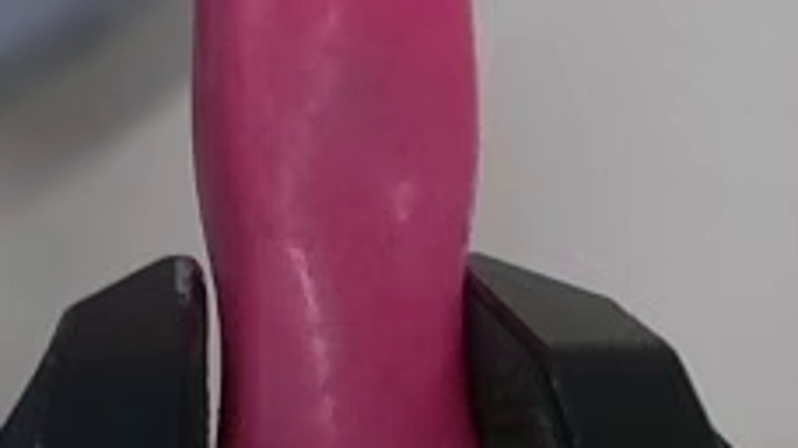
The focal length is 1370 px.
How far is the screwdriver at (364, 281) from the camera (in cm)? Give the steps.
Physical size ≈ 1.6 cm
Edge pixels: (220, 289), (464, 277)
Apparent size = √((464 − 220)² + (289 − 277)²) = 244 px
Depth = focal length × physical size ÷ apparent size = 1370 × 1.6 ÷ 244 = 9.0 cm
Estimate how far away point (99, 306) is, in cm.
8.9
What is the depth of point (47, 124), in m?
0.180
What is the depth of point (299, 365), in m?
0.085
